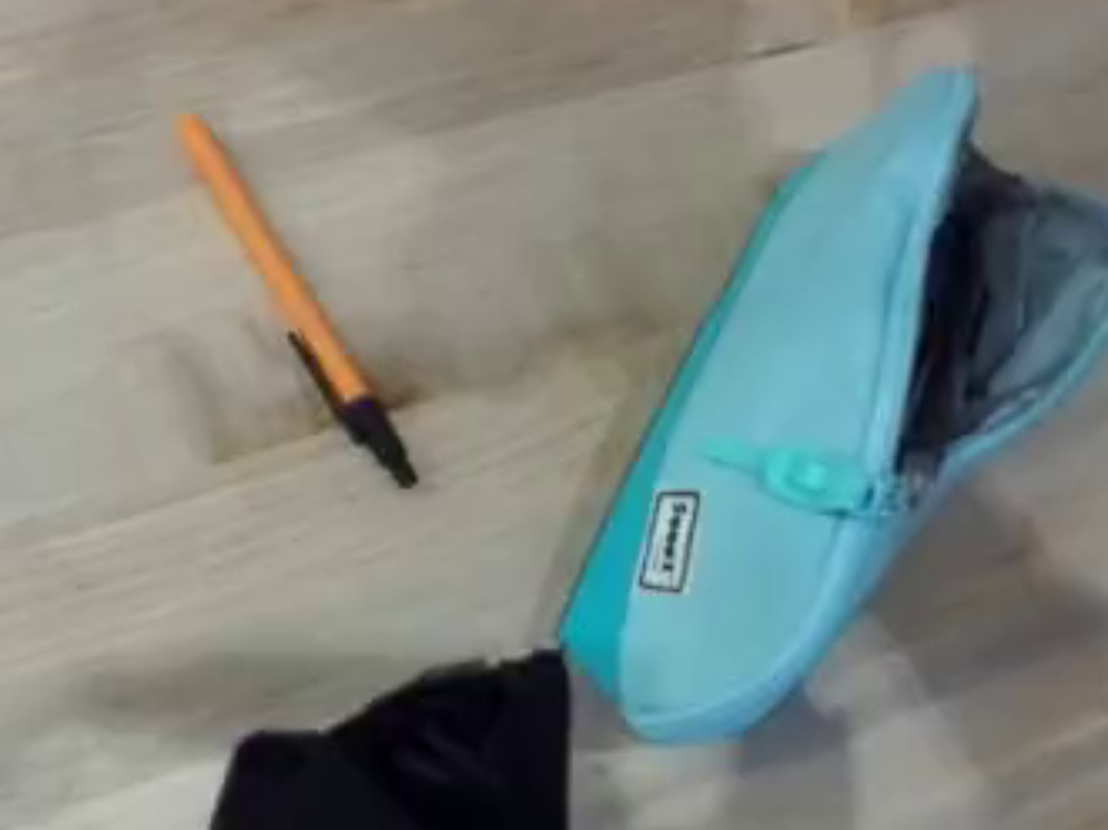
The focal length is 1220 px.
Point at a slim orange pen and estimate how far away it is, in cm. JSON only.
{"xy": [292, 306], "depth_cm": 40.6}
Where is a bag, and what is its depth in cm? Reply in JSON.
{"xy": [805, 450], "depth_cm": 35.0}
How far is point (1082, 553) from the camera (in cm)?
46.4
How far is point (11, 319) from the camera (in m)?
0.395
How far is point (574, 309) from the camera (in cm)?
43.4
